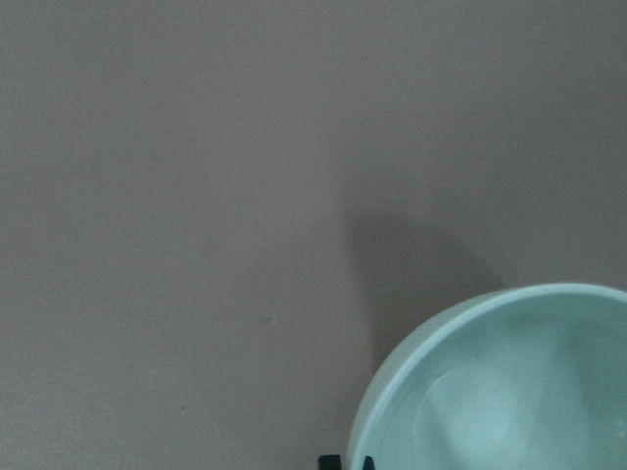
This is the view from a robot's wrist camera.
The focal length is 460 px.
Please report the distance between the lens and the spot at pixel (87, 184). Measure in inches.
Around 6.9 inches
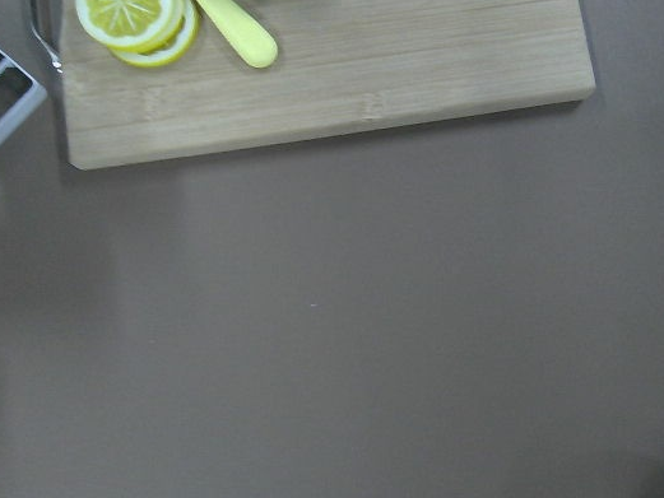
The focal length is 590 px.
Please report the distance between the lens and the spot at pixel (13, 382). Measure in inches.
Around 14.2 inches
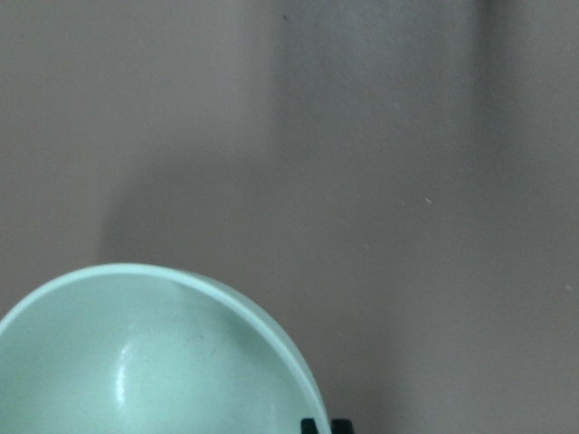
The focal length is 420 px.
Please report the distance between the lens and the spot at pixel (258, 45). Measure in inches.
Around 8.9 inches
